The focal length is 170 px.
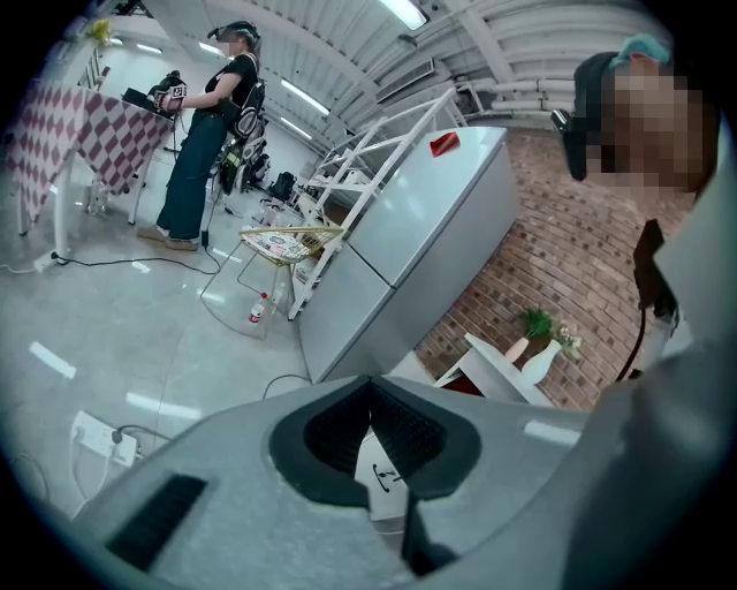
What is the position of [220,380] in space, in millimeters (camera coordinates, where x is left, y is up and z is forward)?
(614, -366, 548)

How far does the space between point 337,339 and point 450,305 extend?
0.670 meters

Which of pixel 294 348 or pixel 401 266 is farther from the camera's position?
pixel 294 348

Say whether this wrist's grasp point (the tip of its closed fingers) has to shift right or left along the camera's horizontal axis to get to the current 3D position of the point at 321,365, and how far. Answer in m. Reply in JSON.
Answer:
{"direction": "left", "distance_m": 0.234}

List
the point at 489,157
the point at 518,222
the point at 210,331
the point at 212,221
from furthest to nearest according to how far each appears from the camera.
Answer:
the point at 212,221, the point at 518,222, the point at 210,331, the point at 489,157

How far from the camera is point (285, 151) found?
4.240 metres

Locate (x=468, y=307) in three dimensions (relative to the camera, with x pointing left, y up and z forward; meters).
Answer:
(-0.601, -0.085, 0.960)

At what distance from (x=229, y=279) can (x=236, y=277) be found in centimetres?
7.5

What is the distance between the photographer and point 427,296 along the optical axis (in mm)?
798

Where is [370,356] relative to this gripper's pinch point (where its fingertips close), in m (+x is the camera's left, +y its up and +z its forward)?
(-0.002, -0.279, 0.765)

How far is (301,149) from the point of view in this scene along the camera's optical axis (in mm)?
4418

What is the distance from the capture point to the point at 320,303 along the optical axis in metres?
0.978

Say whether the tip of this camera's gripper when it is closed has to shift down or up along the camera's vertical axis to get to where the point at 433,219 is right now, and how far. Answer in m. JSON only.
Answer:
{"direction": "up", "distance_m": 0.322}

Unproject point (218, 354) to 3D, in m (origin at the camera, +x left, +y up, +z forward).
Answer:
(0.692, -0.284, 0.631)

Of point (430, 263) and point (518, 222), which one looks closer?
point (430, 263)

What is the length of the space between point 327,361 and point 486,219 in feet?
3.282

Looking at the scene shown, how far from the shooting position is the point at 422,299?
78.4cm

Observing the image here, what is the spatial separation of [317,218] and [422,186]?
141.1cm

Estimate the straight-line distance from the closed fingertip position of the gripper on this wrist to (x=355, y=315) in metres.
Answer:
0.628

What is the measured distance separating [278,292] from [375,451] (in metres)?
1.055

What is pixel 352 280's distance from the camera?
81.5cm

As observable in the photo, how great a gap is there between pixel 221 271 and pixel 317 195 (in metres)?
3.031

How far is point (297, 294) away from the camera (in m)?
1.210

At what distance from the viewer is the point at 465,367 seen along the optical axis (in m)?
0.422

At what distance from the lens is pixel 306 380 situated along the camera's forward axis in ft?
2.745

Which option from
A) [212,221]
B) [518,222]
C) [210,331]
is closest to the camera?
[210,331]
